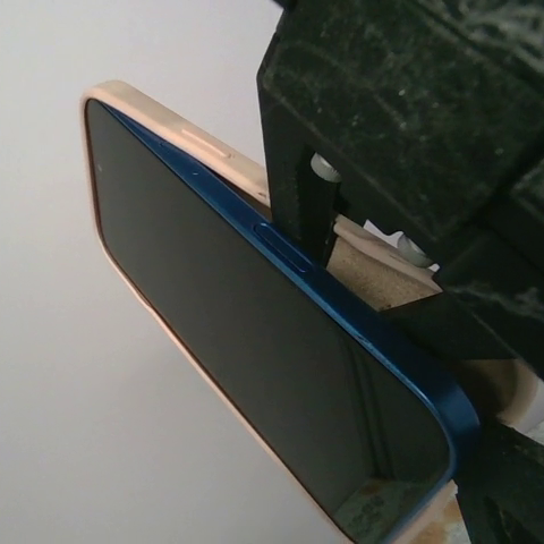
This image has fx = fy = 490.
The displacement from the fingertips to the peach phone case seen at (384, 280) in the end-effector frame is thirty-five millimetres right, twenty-six millimetres up and twenty-two millimetres forward.
